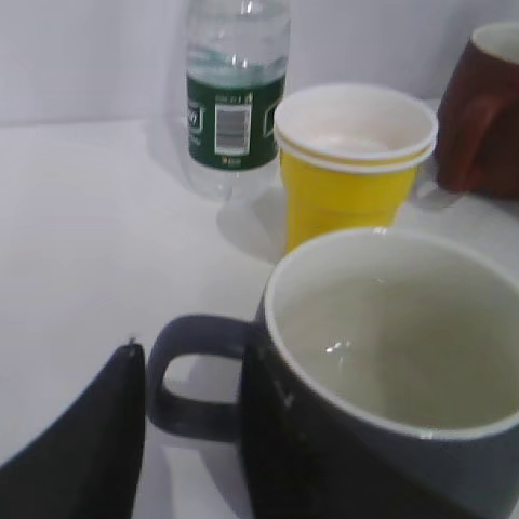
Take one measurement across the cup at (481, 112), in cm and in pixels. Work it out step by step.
Physical span: about 10.2 cm
Edge pixels: (481, 27), (481, 193)
Span in pixels = 193 - 27 = 166 px
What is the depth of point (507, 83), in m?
0.291
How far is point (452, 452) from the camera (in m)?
0.123
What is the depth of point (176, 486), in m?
0.193
